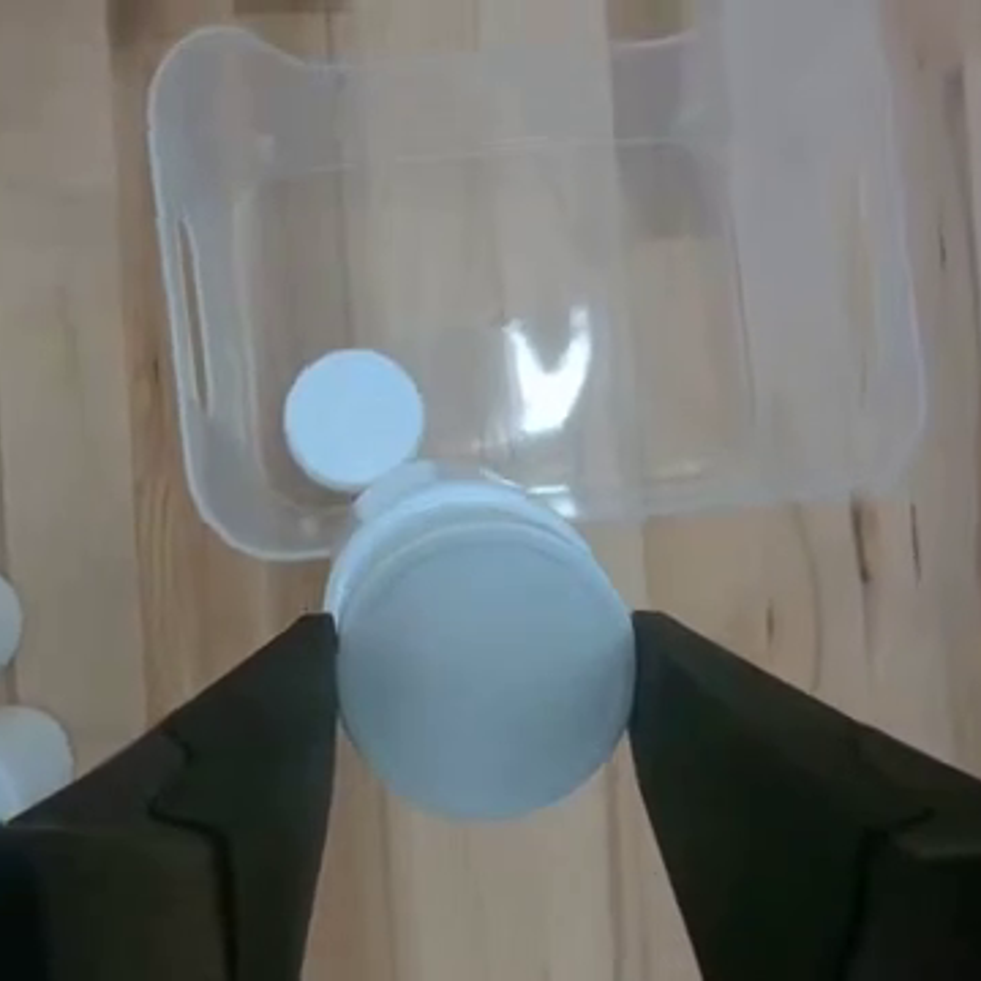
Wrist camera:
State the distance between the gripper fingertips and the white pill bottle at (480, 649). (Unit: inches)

0.3 in

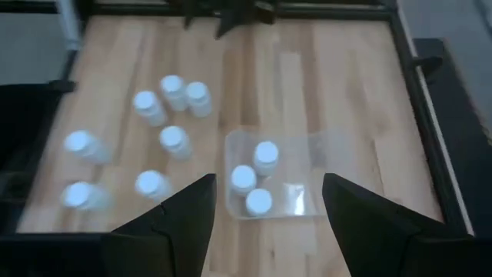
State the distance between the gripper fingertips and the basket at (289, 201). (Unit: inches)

13.7 in

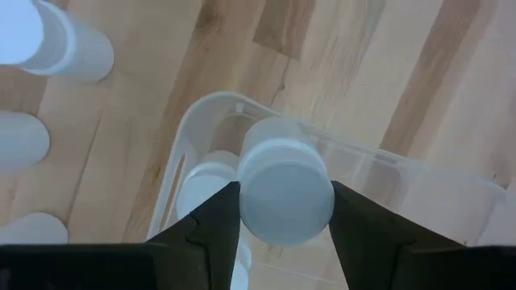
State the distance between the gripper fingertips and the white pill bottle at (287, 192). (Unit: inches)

0.6 in

